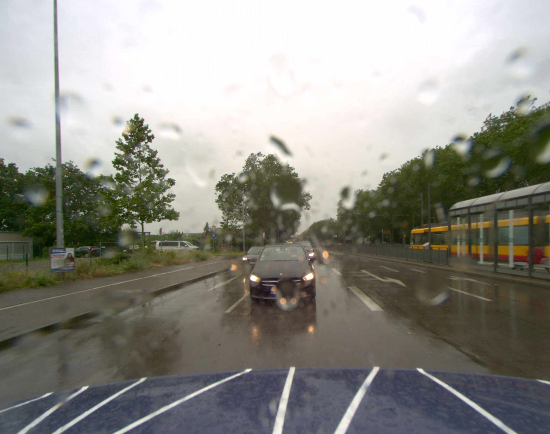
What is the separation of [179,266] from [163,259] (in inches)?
56.1

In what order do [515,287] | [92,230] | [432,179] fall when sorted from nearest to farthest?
[515,287] → [432,179] → [92,230]

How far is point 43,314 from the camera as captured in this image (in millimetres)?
6009

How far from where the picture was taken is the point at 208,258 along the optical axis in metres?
21.1

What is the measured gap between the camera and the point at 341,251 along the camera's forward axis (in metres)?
35.4

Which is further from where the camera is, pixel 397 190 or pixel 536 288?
pixel 397 190

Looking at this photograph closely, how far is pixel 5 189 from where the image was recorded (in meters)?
45.1

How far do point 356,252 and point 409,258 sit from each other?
13572 millimetres

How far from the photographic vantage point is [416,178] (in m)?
43.6

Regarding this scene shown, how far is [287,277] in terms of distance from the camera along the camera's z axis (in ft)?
20.7

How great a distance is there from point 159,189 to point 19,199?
144 feet

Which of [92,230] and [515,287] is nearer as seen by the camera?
[515,287]

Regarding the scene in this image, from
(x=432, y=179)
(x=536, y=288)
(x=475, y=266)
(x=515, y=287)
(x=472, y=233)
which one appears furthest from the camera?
(x=432, y=179)

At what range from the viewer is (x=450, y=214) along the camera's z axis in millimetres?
11765

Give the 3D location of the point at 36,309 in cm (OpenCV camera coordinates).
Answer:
(-587, 232, 641)

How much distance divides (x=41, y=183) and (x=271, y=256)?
170 ft

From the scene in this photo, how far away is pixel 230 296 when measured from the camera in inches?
310

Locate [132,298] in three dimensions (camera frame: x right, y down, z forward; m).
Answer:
(-4.30, 2.49, 7.66)

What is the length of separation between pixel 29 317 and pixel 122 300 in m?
1.88

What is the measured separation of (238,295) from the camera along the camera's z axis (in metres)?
8.10

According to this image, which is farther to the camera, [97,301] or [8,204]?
[8,204]

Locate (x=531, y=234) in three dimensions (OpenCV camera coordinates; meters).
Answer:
(8.48, 0.56, 7.56)

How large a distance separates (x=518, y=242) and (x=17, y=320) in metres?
14.4
